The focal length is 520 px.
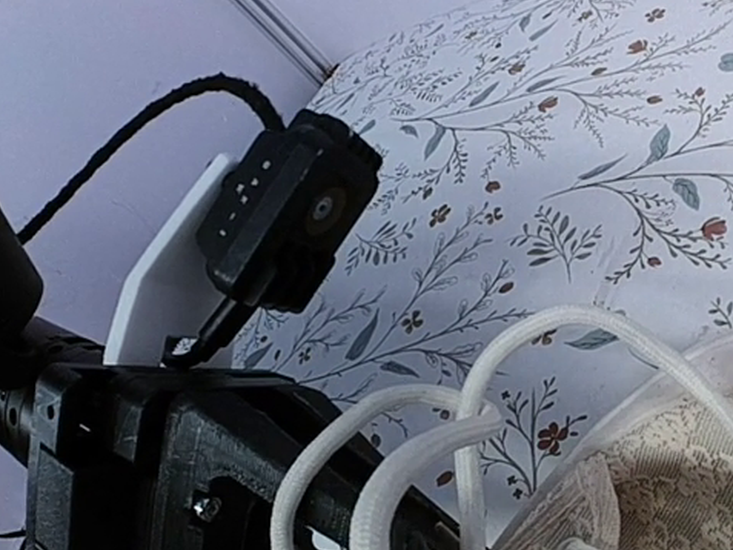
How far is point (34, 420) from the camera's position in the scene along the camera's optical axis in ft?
0.344

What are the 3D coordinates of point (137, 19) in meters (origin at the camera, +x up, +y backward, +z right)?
(0.353, -0.619, -0.317)

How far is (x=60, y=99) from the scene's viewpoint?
571 millimetres

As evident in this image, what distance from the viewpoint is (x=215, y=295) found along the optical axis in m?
0.147

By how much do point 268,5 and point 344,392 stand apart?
2.118ft

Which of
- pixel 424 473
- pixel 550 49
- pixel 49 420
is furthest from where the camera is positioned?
pixel 550 49

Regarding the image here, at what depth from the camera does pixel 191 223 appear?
0.135 meters

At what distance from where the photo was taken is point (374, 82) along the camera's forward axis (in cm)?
57.9

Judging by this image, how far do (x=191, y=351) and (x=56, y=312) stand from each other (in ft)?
1.856

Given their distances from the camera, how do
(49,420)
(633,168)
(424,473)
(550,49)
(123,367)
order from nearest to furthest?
(49,420) → (123,367) → (424,473) → (633,168) → (550,49)

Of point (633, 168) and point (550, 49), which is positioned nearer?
point (633, 168)

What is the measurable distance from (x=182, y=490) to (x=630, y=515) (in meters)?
0.112

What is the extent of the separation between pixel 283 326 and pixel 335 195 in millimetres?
251

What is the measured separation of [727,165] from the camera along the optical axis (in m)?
0.195

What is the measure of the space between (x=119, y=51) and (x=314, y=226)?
2.096ft

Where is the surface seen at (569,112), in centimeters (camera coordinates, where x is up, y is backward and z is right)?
(10.1, -29.8, 12.5)

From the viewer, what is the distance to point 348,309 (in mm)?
334

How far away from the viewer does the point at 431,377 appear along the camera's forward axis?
24.9 cm

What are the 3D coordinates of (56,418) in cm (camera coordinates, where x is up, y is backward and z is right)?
(-3.2, -10.1, -7.0)

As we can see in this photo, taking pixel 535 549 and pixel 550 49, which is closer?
pixel 535 549

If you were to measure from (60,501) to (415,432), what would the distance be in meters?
0.167

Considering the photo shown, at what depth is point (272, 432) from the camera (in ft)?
0.385

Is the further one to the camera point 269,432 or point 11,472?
point 11,472
